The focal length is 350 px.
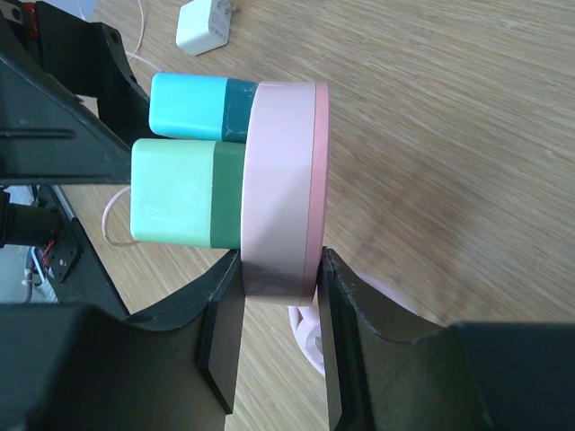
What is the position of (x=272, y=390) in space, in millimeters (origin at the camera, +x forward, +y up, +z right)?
(298, -149, -14)

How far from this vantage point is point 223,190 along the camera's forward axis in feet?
0.42

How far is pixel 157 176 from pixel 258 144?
4.1 centimetres

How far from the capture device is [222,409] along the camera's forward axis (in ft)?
0.32

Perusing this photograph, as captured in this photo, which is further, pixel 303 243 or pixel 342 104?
pixel 342 104

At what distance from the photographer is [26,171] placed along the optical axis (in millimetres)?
166

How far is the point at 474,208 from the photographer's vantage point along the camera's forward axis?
23.5 cm

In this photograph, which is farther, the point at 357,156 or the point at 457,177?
the point at 357,156

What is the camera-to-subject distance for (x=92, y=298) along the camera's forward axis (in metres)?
0.47

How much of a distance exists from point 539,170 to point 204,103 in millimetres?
206

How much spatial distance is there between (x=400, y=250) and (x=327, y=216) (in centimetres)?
6.7

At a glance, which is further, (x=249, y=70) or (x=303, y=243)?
(x=249, y=70)

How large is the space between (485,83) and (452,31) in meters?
0.05

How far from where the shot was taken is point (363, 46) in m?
0.30

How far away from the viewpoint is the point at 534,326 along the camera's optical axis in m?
0.03

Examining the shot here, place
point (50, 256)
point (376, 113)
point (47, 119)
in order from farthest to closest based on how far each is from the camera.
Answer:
1. point (50, 256)
2. point (376, 113)
3. point (47, 119)

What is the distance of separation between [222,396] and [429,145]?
22.9 cm

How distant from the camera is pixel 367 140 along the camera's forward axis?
0.941ft

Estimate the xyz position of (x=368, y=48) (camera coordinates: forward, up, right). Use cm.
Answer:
(30.0, 14.3, 6.9)

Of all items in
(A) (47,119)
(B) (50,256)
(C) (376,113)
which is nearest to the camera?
(A) (47,119)

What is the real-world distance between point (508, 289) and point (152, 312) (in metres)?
0.22

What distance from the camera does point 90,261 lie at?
488mm

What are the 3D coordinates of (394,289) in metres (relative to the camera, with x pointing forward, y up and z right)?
(0.255, -0.054, 0.077)
